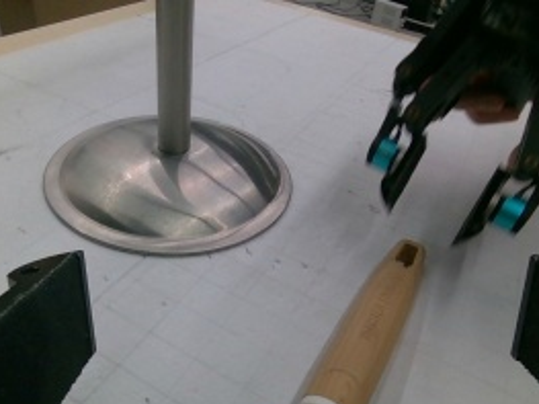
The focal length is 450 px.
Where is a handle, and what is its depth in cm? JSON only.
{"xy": [347, 376], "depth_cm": 16.1}
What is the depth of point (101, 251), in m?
0.221
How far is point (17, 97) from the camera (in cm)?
32.8
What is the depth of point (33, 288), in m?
0.074
